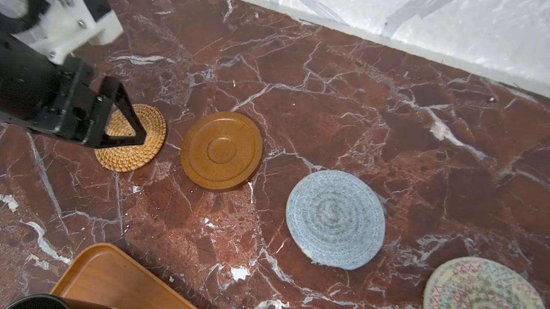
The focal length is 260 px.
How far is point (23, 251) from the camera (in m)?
0.330
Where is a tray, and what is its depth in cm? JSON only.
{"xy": [103, 277], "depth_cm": 30.0}
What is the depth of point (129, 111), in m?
0.272
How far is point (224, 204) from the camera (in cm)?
31.8
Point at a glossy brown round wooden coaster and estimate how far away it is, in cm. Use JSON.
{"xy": [223, 141], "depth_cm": 34.5}
